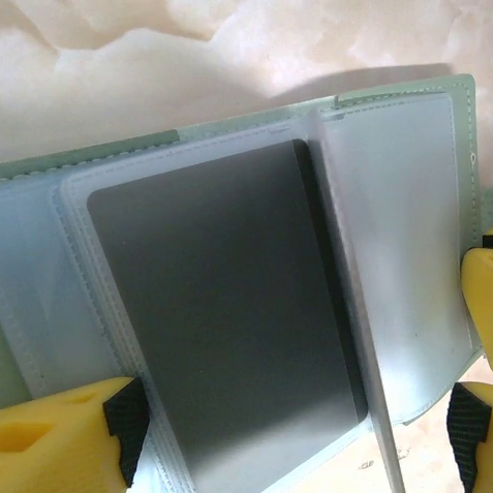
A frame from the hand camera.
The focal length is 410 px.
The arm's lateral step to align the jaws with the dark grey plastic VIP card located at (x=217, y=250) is 2 centimetres to the left.
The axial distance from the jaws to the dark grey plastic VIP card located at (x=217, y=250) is 2 centimetres.
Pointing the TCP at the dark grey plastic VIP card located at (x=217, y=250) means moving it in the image up.
